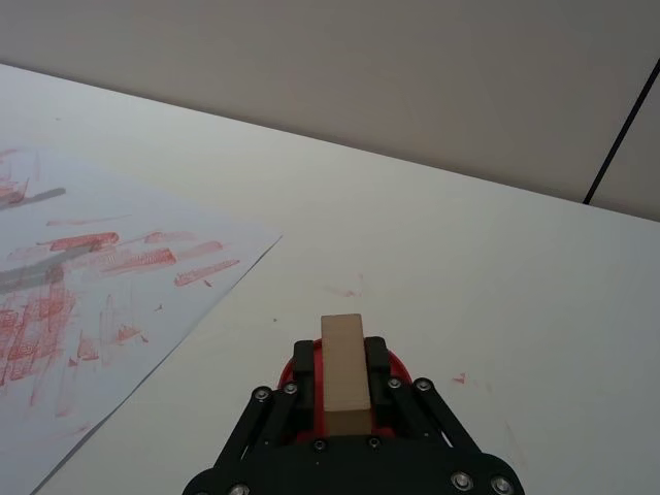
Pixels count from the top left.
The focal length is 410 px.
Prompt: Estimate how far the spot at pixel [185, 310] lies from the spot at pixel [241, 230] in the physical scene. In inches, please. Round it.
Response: 3 inches

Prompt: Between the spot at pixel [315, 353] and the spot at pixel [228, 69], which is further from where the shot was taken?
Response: the spot at pixel [228, 69]

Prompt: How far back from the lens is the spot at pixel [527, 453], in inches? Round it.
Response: 8 inches

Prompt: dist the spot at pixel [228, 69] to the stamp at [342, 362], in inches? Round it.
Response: 15 inches

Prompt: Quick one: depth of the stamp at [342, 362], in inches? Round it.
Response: 6 inches

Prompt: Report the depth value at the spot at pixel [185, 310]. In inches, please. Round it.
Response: 10 inches

